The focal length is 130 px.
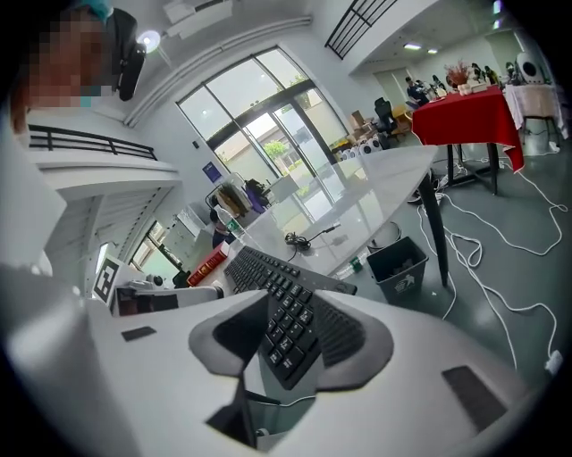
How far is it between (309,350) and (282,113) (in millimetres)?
4273

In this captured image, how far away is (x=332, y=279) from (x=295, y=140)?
3.899 m

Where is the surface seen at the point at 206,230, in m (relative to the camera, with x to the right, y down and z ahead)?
(-1.853, 0.098, 2.826)

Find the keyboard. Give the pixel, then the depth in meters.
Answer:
(267, 277), 0.248 meters

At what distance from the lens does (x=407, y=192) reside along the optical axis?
0.206 m

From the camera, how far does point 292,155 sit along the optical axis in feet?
11.011

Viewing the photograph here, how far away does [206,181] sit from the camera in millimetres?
2911

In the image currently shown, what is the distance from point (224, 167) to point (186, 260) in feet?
8.402

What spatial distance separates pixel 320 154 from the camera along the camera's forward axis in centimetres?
341.8

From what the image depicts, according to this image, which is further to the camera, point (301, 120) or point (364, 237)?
point (301, 120)

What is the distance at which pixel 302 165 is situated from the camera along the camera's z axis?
11.328ft

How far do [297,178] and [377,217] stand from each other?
11.613ft

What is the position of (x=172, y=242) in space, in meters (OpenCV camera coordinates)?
(-2.965, 0.411, 2.861)

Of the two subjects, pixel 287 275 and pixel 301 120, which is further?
pixel 301 120

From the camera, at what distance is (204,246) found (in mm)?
2829

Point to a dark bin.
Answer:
[399, 263]

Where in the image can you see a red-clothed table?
(464, 111)

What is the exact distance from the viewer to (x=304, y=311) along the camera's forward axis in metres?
0.143

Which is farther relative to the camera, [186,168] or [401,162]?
[186,168]

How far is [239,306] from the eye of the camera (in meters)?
0.067
